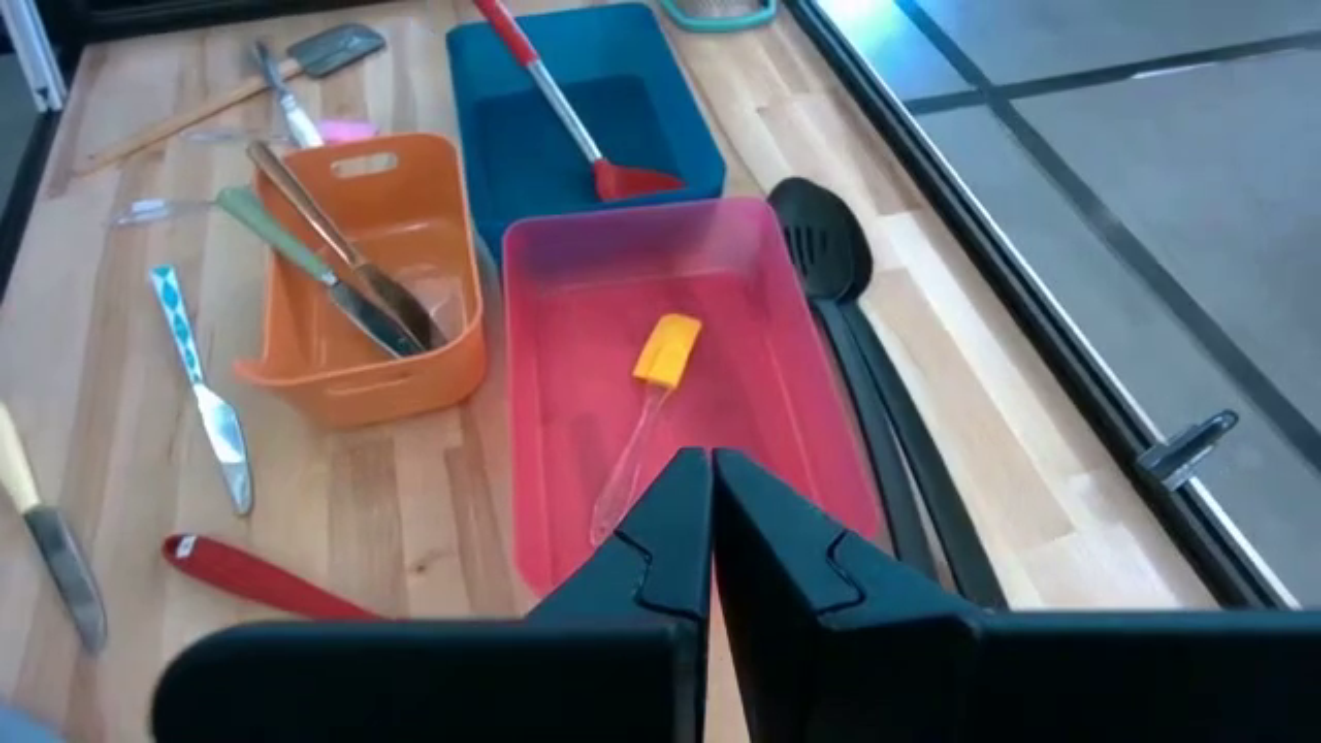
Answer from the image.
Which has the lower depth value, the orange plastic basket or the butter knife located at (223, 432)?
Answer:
The butter knife
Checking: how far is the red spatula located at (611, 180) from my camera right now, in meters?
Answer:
0.546 m
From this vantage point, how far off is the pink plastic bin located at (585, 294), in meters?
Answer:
0.506 m
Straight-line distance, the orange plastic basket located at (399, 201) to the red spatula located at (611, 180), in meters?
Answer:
0.166 m
